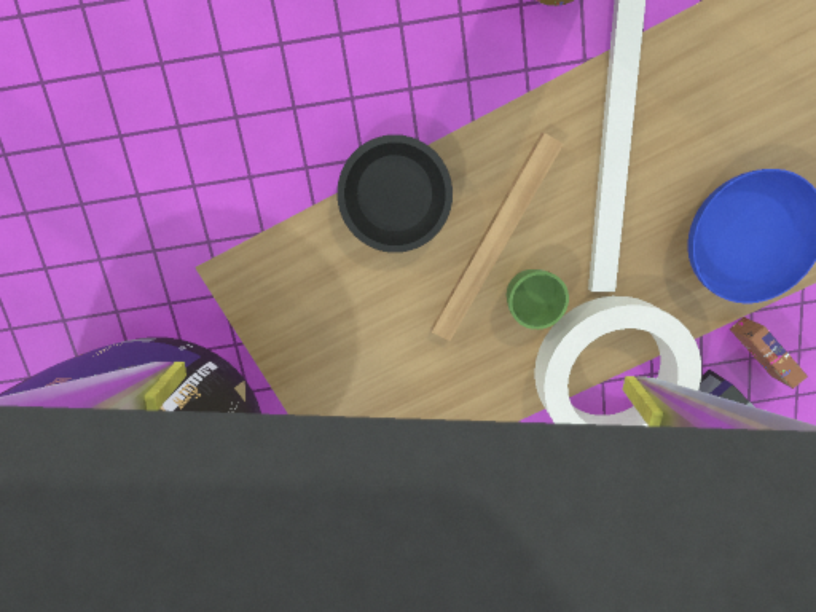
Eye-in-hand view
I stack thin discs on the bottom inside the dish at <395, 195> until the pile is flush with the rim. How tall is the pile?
0.013 metres
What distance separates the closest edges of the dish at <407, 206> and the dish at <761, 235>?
0.156 metres
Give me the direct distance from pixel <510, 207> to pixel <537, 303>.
0.069 metres
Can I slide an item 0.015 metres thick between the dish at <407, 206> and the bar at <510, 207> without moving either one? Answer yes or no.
yes
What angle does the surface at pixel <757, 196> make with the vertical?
90°
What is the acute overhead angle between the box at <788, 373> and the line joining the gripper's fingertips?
42°
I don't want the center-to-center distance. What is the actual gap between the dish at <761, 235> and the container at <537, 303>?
0.083 metres
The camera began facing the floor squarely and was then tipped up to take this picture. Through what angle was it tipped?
16°
